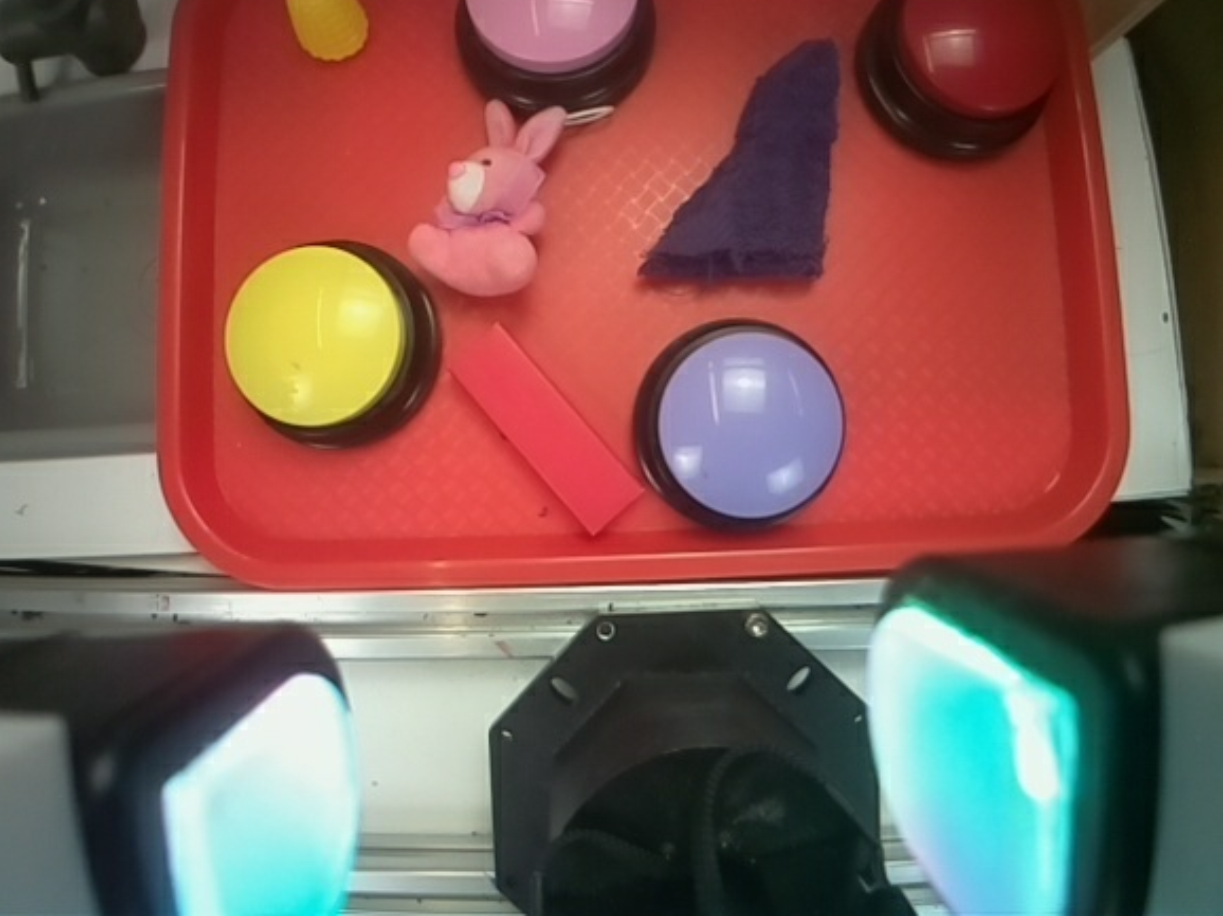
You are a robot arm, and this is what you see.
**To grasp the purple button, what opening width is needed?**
Approximately 0.081 m

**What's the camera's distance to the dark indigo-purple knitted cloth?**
Approximately 0.286 m

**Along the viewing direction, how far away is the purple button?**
Approximately 0.264 m

